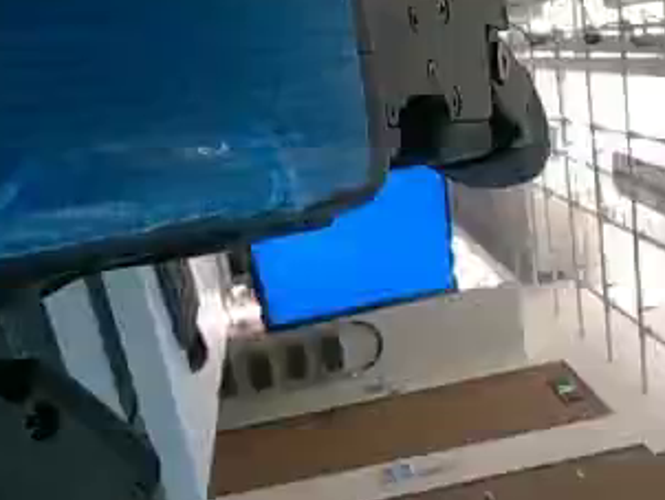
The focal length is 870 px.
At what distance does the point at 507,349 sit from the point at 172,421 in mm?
4317

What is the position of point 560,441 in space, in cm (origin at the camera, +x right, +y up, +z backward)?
(110.8, -92.8, -406.1)

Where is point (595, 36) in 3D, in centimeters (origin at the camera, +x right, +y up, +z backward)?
(142.6, 114.4, -475.8)

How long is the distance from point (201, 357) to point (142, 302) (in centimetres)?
26.1

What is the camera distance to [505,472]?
3867 millimetres

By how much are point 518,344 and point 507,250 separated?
30.47 inches

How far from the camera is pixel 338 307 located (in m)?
1.472

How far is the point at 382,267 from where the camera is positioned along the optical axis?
1454 millimetres

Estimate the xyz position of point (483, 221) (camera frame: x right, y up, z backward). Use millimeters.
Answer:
(1019, 183, -5837)

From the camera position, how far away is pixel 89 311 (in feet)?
3.743

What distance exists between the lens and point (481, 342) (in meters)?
5.276

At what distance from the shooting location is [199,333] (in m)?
1.391

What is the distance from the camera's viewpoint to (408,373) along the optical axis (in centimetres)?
525.4

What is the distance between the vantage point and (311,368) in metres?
5.261

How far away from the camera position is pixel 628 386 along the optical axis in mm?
4557
